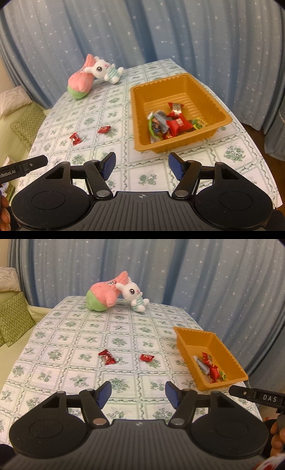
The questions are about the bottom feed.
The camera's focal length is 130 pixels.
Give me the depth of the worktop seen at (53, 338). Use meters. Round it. 0.40 meters
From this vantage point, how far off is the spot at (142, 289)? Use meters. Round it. 0.86 meters
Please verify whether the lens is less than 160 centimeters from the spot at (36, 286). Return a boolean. true
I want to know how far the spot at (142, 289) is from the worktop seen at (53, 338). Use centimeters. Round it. 69 centimeters
